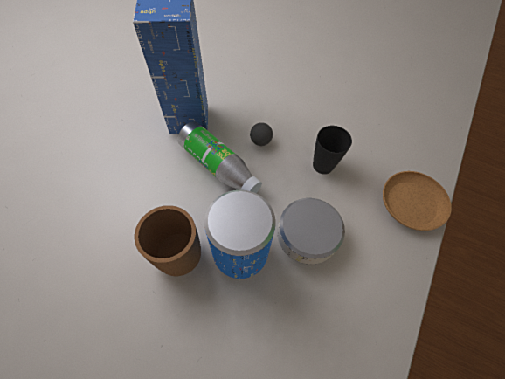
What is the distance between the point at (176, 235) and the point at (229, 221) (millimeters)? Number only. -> 133
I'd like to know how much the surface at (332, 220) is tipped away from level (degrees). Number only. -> 0
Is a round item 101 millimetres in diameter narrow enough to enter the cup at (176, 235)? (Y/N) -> N
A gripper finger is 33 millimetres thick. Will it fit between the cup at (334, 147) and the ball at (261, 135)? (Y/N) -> Y
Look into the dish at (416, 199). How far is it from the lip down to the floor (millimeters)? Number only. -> 12
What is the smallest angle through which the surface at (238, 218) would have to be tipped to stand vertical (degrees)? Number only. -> 90
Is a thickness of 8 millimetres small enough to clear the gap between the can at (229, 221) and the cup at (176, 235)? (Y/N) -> Y
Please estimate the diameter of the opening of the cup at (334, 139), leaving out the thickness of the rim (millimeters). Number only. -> 46
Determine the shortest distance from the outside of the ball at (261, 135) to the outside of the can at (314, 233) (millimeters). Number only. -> 112
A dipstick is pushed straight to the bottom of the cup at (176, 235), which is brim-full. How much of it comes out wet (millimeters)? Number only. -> 73
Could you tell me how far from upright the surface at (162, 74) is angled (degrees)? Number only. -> 0
